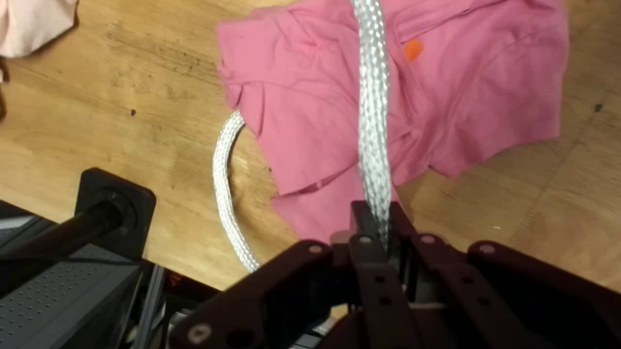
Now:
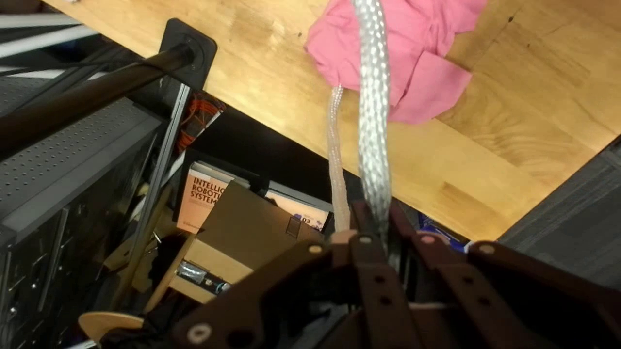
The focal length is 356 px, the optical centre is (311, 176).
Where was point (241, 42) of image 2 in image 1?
[189, 189]
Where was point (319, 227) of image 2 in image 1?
out of view
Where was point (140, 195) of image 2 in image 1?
[129, 341]
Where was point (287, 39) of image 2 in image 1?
[253, 176]
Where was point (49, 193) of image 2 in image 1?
out of view
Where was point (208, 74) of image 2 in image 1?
[147, 237]
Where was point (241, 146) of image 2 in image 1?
hidden
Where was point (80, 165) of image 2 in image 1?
[36, 335]
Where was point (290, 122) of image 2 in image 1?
hidden
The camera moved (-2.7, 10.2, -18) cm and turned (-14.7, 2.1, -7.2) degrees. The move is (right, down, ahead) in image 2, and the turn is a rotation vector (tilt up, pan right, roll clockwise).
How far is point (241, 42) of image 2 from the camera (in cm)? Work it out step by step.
In image 1: (189, 189)
Lens distortion: small
Corrected for the turn = (189, 189) rotated by (14.7, -2.1, 7.2) degrees = (175, 79)
Shift in x = 175 - 241 = -66 px
Pixels from centre = 175 - 311 = -136 px
Depth = (focal length × move right - pixels from centre × move ahead) / shift = (356 × (-2.7) - (-136) × (-18)) / (-66) = (-961.2 - 2448) / (-66) = -3409.2 / (-66) = 51.7 cm
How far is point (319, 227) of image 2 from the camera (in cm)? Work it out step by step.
In image 1: out of view, so can't triangulate
Depth ≈ 107.7 cm
